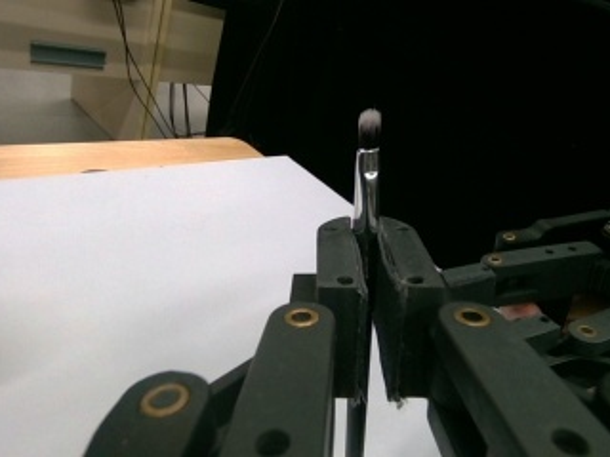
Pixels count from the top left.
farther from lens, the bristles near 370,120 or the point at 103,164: The point at 103,164.
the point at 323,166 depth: 148.2 centimeters.
